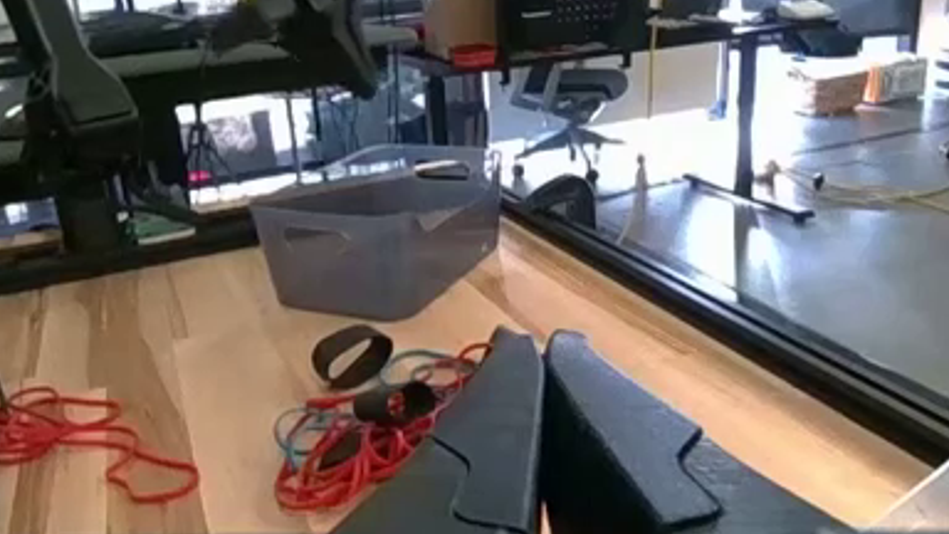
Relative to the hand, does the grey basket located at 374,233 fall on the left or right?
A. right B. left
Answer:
B. left
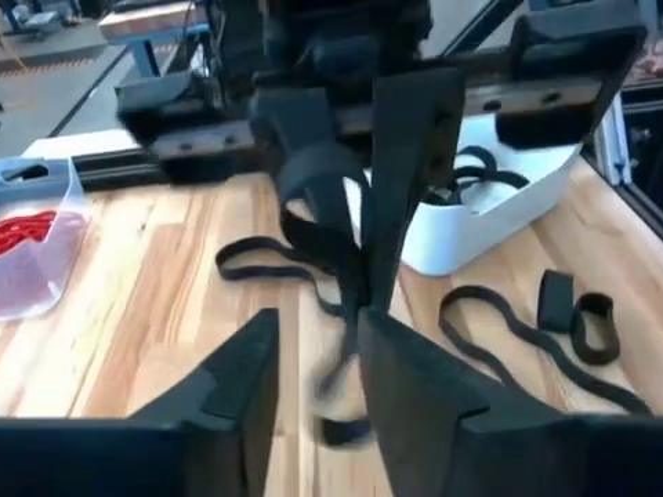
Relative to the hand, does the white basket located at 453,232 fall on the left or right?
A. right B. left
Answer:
A. right
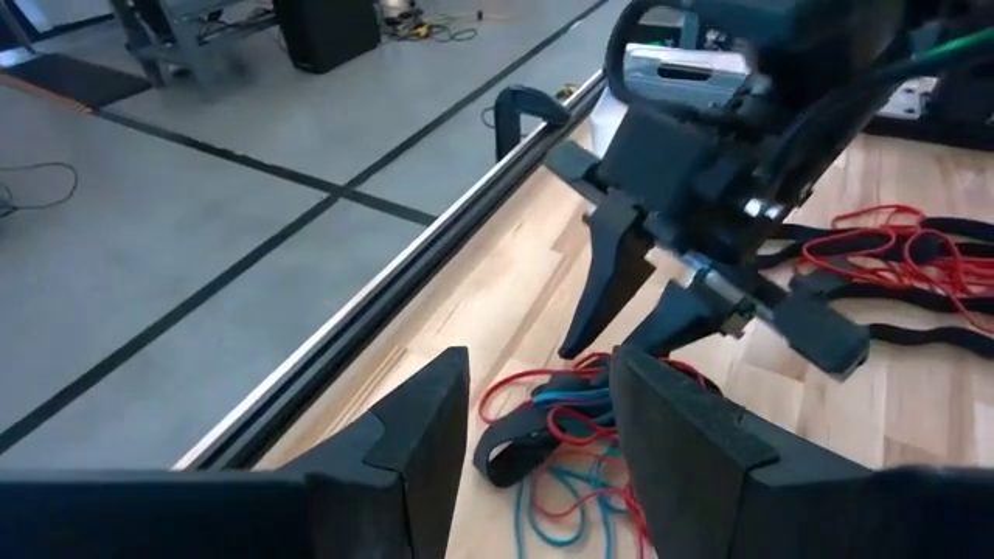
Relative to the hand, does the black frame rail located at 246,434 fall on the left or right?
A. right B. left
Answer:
B. left
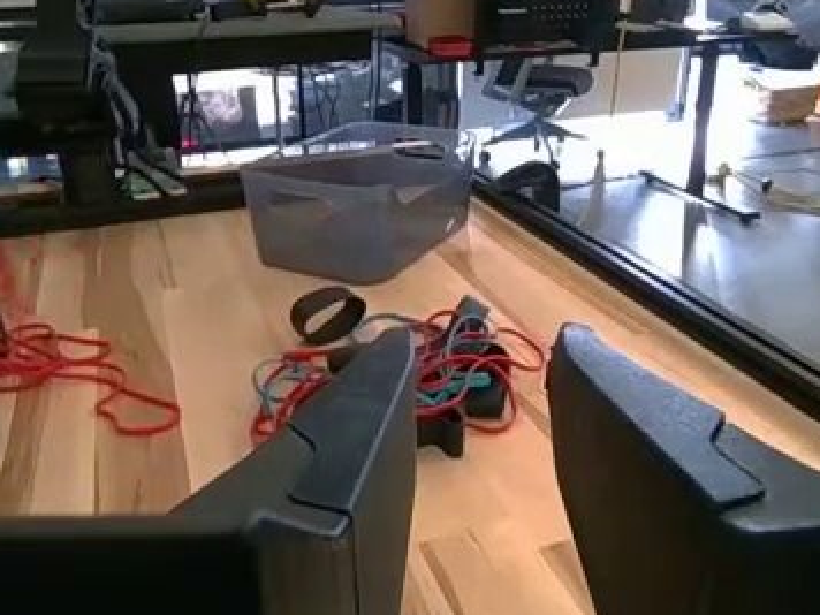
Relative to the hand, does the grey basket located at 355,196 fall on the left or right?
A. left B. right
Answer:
A. left
